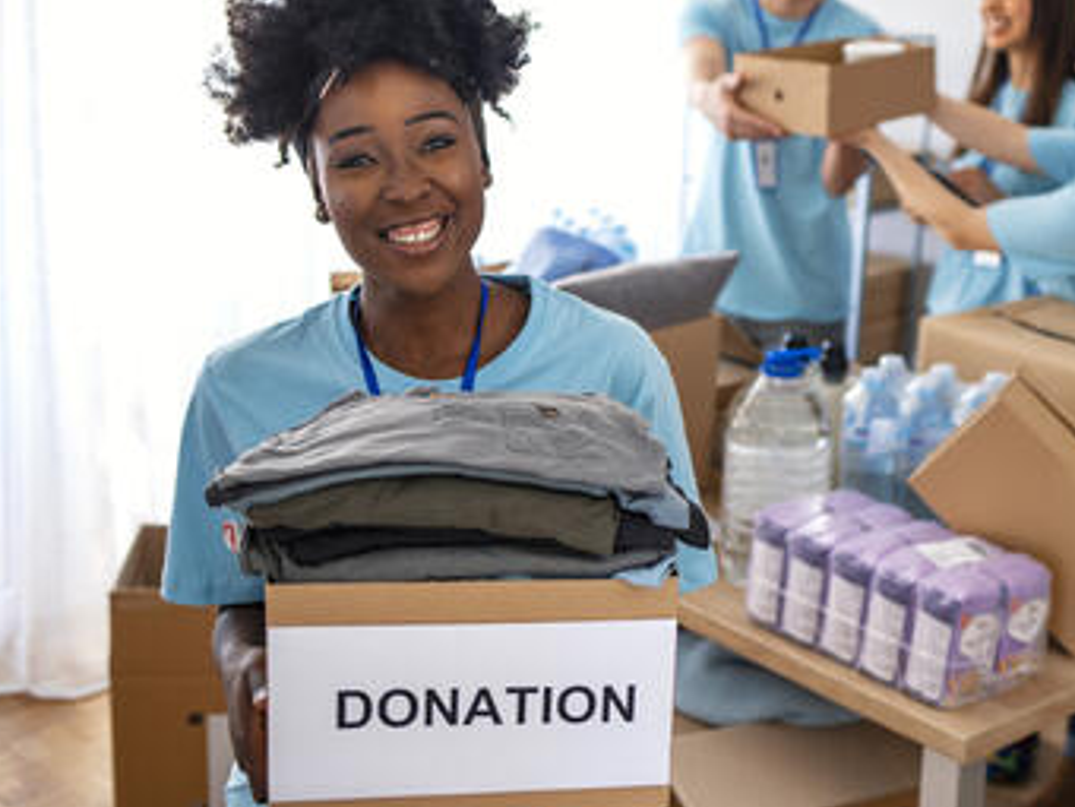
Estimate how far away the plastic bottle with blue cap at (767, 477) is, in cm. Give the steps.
Edge pixels: (817, 348), (737, 582)
True size ≈ 33.7 cm
Size in pixels = √((817 − 737)² + (582 − 348)²) = 247 px
Focal length ≈ 1690 px
Distance = focal length × true size / size in pixels = 1690 × 33.7 / 247 = 230.6 cm
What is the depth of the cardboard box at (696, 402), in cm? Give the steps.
Edge pixels: (658, 329), (708, 488)
True size ≈ 25.3 cm
Size in pixels = √((708 − 658)² + (488 − 329)²) = 167 px
Distance = focal length × true size / size in pixels = 1690 × 25.3 / 167 = 256.0 cm
